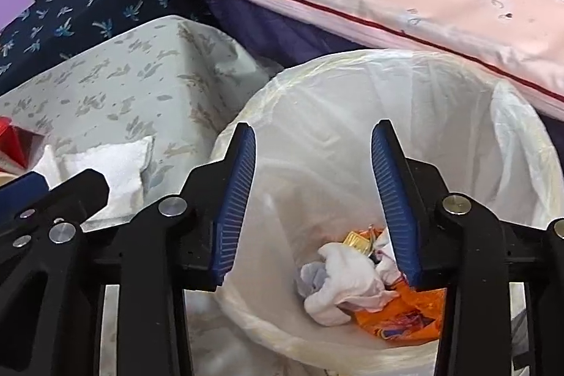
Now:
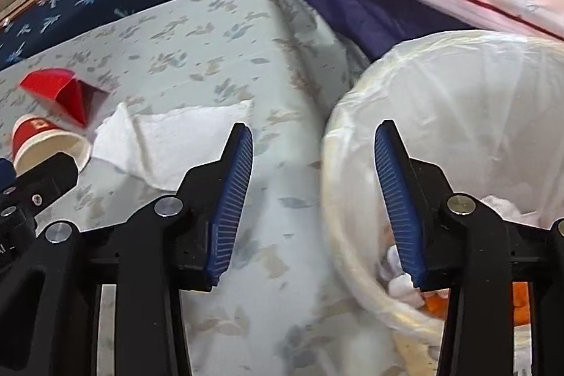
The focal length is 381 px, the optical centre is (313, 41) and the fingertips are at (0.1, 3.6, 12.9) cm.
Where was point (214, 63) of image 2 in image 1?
[127, 103]
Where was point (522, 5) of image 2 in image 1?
[403, 20]
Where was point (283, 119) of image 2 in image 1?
[179, 151]
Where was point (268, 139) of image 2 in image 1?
[163, 171]
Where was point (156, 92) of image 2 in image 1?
[80, 133]
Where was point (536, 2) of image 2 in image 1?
[419, 14]
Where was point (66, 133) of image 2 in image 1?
[5, 175]
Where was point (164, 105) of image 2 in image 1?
[86, 145]
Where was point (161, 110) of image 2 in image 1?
[83, 149]
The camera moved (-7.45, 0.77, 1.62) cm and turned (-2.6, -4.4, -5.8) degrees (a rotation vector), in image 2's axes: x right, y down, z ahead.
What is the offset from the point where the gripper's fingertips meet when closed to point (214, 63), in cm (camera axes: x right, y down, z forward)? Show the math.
In image 1: (127, 103)
Lens distortion: too large to triangulate
Depth by eye ≈ 36.0 cm
Right of the camera ≈ -9.6 cm
Down from the camera ≈ 2.2 cm
From the fingertips = (right, down, depth) - fingertips = (-9.6, 2.2, 36.0) - (0.1, 3.6, 12.9) = (-9.7, -1.4, 23.1) cm
If I closed now, would that point be between the fingertips? no
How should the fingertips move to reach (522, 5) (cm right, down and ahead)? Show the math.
In image 1: (403, 20)
Lens distortion: too large to triangulate
Depth by eye ≈ 28.4 cm
Right of the camera ≈ 17.5 cm
Down from the camera ≈ -3.0 cm
From the fingertips = (right, down, depth) - fingertips = (17.5, -3.0, 28.4) - (0.1, 3.6, 12.9) = (17.4, -6.6, 15.5) cm
If I closed now, would that point be between the fingertips? no
